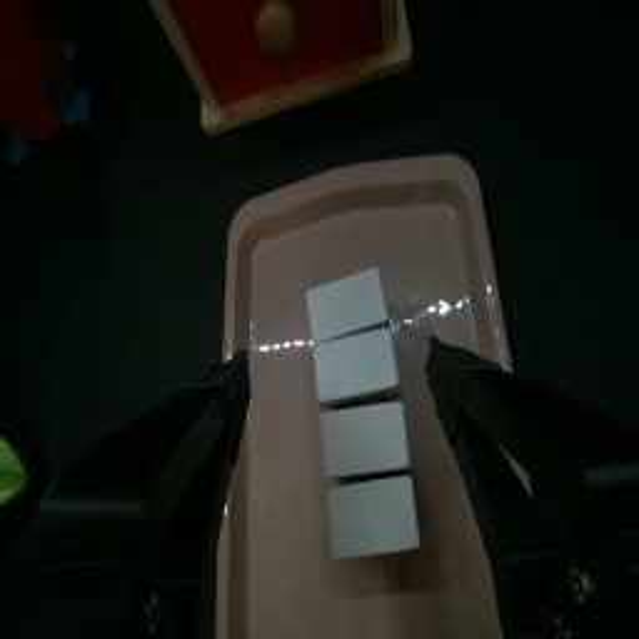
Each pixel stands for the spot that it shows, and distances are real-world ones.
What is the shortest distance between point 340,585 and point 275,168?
0.189m

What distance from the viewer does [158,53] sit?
0.314 meters

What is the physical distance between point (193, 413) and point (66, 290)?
8.88 inches

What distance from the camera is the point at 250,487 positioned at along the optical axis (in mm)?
208

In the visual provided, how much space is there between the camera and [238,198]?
0.850 ft

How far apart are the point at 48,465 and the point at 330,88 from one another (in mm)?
252

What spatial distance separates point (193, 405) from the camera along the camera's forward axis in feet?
0.337

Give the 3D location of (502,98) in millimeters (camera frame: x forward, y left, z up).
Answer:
(237, -110, 100)

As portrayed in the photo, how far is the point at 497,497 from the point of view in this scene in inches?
4.34

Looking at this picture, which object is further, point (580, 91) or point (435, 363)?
point (580, 91)

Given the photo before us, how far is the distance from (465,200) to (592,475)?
16.2 cm

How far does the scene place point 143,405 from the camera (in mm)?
233

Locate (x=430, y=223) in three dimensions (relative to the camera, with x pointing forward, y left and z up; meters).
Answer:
(0.225, -0.063, 0.041)

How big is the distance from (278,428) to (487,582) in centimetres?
11.5

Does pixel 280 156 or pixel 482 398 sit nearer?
pixel 482 398

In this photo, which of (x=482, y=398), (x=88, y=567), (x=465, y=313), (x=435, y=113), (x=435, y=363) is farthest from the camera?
(x=435, y=113)

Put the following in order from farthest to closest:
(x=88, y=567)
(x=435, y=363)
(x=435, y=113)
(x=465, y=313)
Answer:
(x=435, y=113) → (x=465, y=313) → (x=435, y=363) → (x=88, y=567)

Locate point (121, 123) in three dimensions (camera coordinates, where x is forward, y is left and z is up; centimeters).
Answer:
(30.1, 15.5, 11.3)

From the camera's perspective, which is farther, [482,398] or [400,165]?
[400,165]

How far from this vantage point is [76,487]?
0.073 metres

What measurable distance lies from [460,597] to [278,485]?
0.312 ft

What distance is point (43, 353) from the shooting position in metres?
0.259

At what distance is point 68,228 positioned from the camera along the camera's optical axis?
28.4 centimetres
